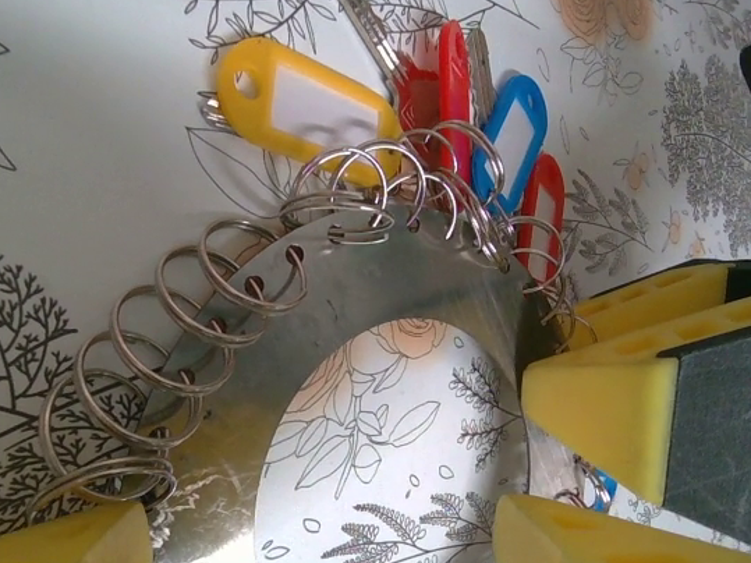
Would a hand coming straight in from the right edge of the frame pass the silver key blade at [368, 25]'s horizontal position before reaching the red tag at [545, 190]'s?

no

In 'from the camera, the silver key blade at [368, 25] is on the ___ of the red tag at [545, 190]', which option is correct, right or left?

left

